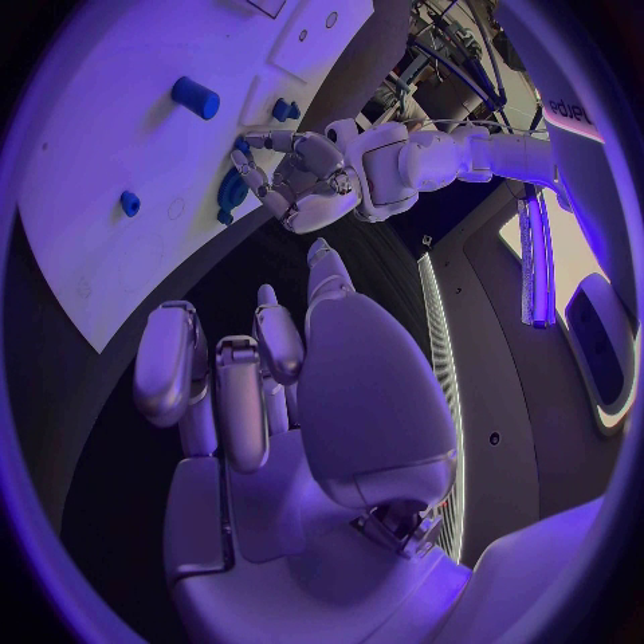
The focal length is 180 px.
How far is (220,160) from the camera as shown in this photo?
0.17 meters

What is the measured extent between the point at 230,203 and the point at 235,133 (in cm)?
8.7

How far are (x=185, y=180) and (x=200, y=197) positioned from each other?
42mm

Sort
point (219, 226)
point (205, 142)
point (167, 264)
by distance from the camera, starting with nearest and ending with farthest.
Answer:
point (205, 142)
point (167, 264)
point (219, 226)

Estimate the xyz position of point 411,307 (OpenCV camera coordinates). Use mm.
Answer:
(1042, -115, 1828)

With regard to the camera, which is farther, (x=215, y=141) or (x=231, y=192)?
(x=231, y=192)

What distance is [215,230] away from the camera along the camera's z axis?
26.3 cm

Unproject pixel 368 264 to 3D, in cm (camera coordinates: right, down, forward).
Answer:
(43.9, -38.2, 147.1)

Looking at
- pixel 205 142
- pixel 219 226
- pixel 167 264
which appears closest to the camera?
pixel 205 142

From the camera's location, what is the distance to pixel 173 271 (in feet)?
0.70

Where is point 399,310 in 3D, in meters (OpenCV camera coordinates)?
(0.776, -0.078, 1.593)

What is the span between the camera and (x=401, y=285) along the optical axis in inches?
73.14

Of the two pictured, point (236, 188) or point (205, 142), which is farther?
point (236, 188)

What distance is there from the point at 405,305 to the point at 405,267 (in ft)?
2.17

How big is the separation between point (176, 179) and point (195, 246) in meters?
0.12

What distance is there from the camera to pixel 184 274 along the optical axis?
0.826 ft

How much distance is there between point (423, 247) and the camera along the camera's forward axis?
271.3 centimetres

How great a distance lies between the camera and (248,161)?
17.8 cm

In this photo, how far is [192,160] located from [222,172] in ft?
0.20

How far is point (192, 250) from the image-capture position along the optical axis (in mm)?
232

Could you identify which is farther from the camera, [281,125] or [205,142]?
[281,125]

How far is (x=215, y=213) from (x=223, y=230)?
0.229ft

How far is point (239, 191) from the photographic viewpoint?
0.736 feet
